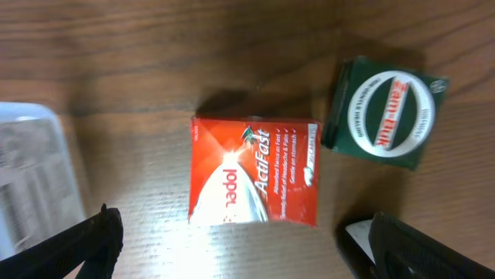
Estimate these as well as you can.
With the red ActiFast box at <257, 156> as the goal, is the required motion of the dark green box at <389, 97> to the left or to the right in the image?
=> left
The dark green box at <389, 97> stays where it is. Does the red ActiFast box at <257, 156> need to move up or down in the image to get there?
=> up
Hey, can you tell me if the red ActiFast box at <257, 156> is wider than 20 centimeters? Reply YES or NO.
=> NO
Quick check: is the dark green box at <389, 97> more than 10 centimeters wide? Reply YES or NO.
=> NO
